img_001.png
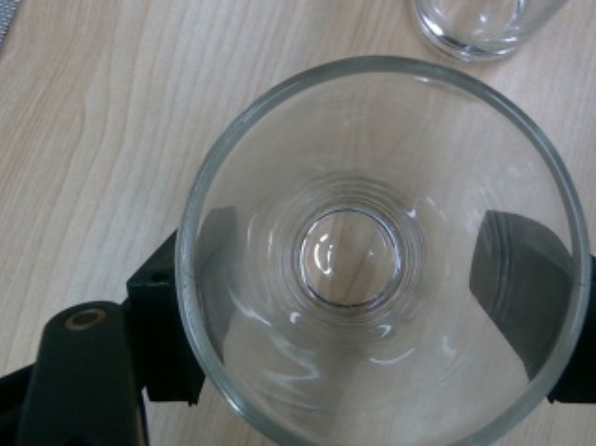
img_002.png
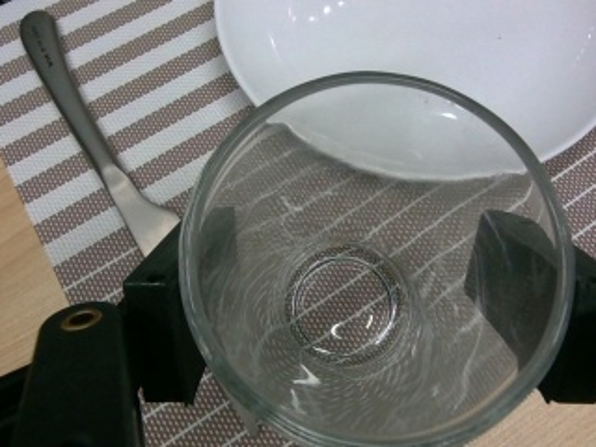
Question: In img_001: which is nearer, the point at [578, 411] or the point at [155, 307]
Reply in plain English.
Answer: Comparing the point at [578, 411] with the point at [155, 307], the nearer to the camera is the point at [155, 307].

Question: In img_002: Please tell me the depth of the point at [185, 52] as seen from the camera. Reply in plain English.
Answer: The picture puts the point at [185, 52] at a depth of 210 millimeters.

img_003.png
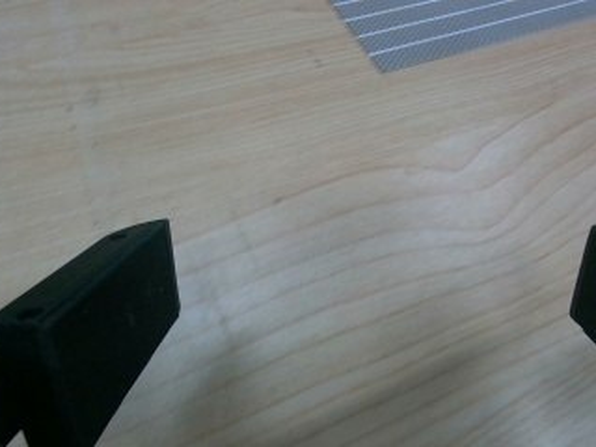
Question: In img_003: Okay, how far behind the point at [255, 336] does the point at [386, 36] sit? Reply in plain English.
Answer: The point at [386, 36] is farther from the camera than the point at [255, 336] by 62 millimeters.

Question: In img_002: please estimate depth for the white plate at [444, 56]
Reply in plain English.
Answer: The white plate at [444, 56] lies at roughly 195 millimeters from the camera.

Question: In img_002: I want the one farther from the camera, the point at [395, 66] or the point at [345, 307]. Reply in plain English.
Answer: When the point at [395, 66] and the point at [345, 307] are compared by camera distance, the farther is the point at [395, 66].

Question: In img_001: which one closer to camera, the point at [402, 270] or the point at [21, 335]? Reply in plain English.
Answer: In the depth comparison of the point at [402, 270] and the point at [21, 335], the closer one is the point at [402, 270].

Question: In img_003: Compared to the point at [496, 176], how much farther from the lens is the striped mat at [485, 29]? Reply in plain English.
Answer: With the point at [496, 176] set to zero depth, the striped mat at [485, 29] sits at 41 millimeters.

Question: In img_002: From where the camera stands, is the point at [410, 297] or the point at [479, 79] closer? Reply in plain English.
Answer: Of the point at [410, 297] and the point at [479, 79], nearest the camera position is the point at [410, 297].

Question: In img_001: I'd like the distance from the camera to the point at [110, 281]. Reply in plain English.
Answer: The distance between the lens and the point at [110, 281] is 176 millimeters.

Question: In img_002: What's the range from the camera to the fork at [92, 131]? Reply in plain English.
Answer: The fork at [92, 131] is at a depth of 195 millimeters.

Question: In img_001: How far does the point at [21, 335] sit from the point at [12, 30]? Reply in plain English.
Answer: Going straight from the point at [12, 30] to the point at [21, 335] covers 135 millimeters.

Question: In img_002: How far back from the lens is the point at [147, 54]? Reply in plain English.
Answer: The depth at the point at [147, 54] is 212 millimeters.

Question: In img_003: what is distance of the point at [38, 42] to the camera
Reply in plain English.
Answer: The point at [38, 42] sits 184 millimeters from the camera.

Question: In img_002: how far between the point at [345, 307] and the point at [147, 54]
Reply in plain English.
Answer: From the point at [345, 307] to the point at [147, 54] it is 162 millimeters.

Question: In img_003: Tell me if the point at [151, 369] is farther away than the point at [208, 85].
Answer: no

